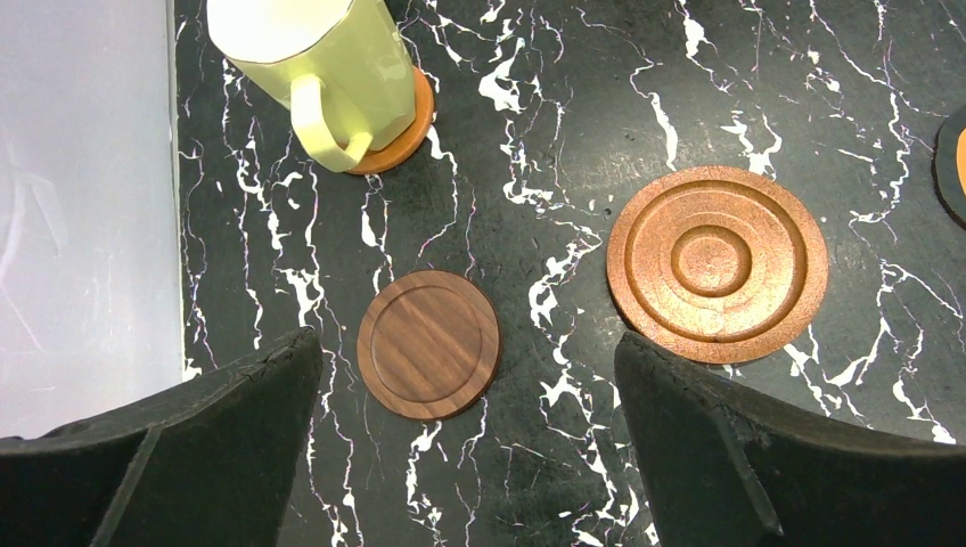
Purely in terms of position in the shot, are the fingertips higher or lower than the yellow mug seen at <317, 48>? Lower
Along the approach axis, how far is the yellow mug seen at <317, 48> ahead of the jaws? Approx. 14.4 cm
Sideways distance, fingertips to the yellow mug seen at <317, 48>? Left by 7.0 cm
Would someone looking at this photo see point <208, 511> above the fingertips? No
